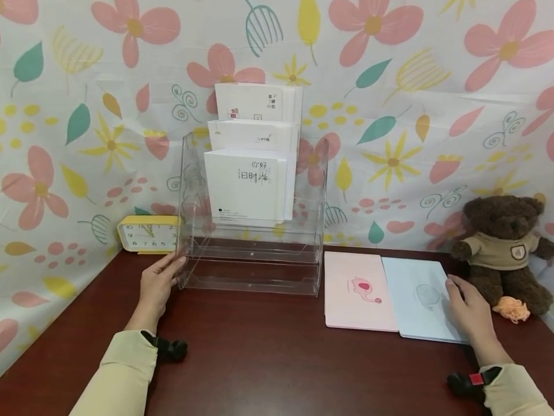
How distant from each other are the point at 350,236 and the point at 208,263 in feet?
1.250

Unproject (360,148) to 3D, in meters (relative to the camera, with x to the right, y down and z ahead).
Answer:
(0.180, -0.143, 0.583)

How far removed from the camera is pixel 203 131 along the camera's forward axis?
2.072ft

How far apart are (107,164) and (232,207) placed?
0.964ft

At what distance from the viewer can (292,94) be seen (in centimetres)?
53.1

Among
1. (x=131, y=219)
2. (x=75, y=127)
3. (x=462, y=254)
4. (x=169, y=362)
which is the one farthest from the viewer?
(x=131, y=219)

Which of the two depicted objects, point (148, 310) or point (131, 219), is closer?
point (148, 310)

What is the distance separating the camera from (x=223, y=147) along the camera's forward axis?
1.771 ft

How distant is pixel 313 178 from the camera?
2.183 ft

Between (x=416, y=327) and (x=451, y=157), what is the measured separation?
383mm

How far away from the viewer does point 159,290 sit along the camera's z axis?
1.722ft

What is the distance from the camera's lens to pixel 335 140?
59.3cm

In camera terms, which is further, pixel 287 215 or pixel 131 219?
pixel 131 219

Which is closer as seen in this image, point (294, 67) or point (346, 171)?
point (294, 67)

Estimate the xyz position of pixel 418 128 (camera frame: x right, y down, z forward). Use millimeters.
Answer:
(277, -173, 519)

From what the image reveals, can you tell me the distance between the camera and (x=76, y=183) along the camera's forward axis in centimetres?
57.1

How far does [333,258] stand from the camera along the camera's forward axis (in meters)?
0.704

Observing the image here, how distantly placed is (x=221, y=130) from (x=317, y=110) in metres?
0.199

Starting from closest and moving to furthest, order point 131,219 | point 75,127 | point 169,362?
point 169,362
point 75,127
point 131,219

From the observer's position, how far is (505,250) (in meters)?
0.587

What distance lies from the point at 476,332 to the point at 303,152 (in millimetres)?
506

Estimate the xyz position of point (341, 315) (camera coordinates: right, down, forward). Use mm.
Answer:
(132, 244, 552)

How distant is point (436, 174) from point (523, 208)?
20.5 cm
